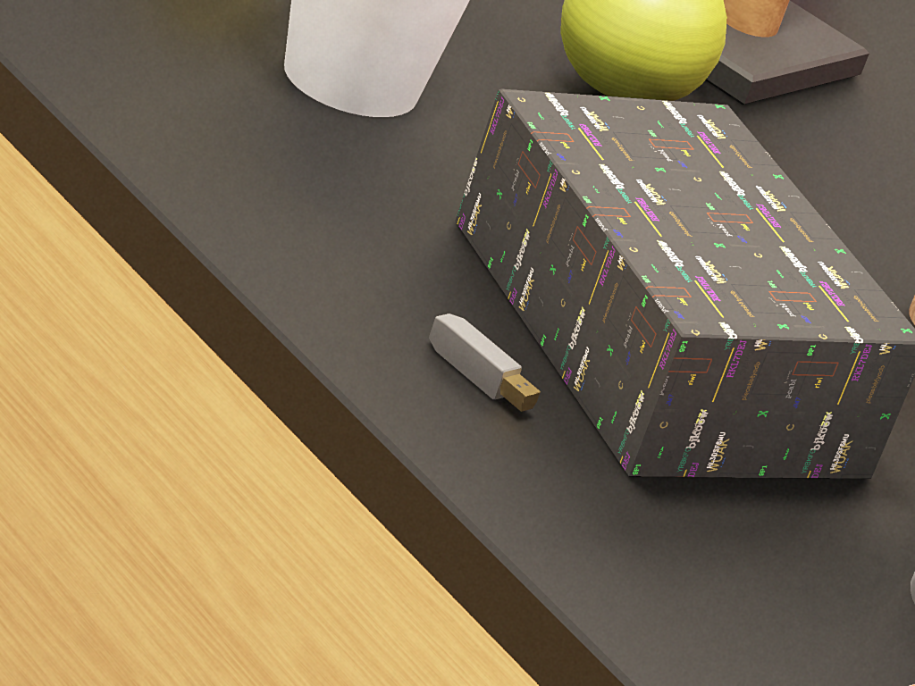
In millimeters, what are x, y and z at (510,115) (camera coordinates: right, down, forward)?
(20, -86, 1239)

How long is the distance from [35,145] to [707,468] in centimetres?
30.2

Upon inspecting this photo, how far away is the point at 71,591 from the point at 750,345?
1.233 meters

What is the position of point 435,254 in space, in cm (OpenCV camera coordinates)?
(-0.8, -3.4, 125.2)

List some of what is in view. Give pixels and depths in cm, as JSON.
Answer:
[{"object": "plug", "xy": [482, 361], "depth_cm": 117.2}]

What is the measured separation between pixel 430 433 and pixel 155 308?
1535mm

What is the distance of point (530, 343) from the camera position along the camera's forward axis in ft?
3.985

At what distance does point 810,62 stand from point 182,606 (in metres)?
0.974

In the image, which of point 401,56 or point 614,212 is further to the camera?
point 401,56

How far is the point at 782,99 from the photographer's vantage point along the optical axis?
4.808 ft

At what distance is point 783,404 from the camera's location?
1161 mm

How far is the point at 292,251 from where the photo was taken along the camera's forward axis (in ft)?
4.009

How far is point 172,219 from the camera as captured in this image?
1.217 metres

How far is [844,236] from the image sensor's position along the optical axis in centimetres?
136.6

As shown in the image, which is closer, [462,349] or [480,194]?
[462,349]

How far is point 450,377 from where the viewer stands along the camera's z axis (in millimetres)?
1177

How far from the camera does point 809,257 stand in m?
1.201

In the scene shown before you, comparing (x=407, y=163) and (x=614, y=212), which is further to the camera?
(x=407, y=163)
